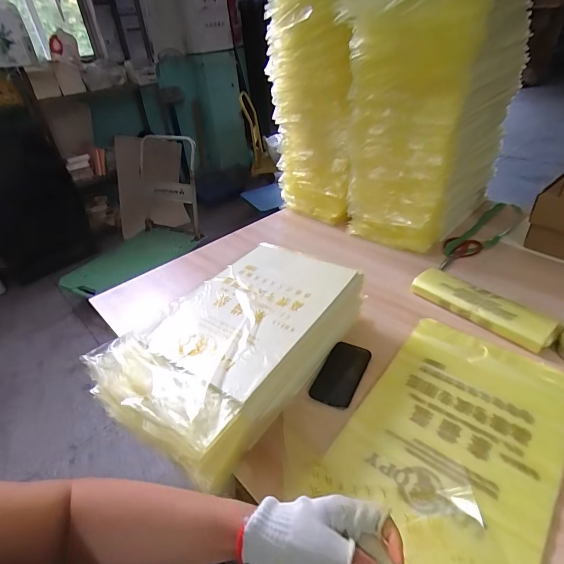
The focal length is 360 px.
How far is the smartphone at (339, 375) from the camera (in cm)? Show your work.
Edges: (353, 345), (325, 404)
Physical span across the line of sight: about 13.1 cm
Span in the image = sqrt((353 - 325)^2 + (404 - 345)^2) = 65 px
Distance from the camera = focal length * physical span / span in the image = 360 * 13.1 / 65 = 72.6 cm
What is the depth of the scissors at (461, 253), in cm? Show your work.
Edges: (439, 265), (482, 244)
Physical span across the line of sight: about 13.9 cm
Span in the image = sqrt((482 - 439)^2 + (265 - 244)^2) = 48 px
Distance from the camera = focal length * physical span / span in the image = 360 * 13.9 / 48 = 104.2 cm
